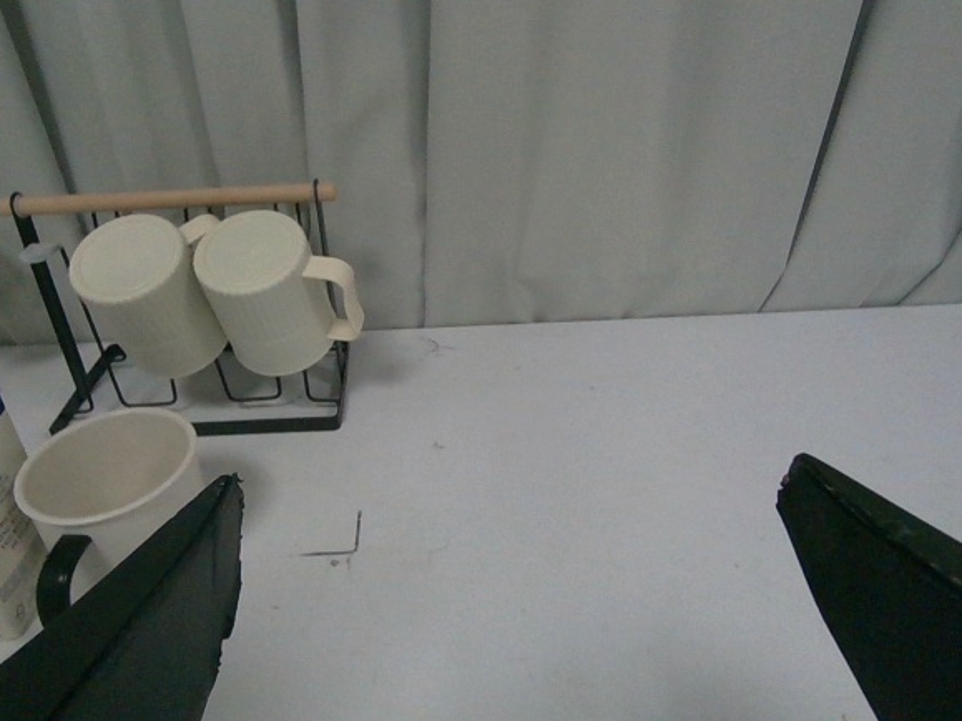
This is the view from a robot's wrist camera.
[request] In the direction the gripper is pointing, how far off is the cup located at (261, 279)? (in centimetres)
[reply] 29.9 cm.
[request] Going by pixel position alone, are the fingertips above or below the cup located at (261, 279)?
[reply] Below.
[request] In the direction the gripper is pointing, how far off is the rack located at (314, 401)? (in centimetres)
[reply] 35.5 cm.
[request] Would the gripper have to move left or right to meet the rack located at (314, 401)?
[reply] Left.
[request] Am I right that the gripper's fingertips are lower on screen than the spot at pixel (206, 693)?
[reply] No.
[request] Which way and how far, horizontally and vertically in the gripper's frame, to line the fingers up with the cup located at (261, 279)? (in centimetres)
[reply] Left: 11.5 cm / down: 11.1 cm.
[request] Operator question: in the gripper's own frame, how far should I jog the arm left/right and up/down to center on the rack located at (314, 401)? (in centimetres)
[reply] Left: 10.2 cm / down: 24.5 cm.
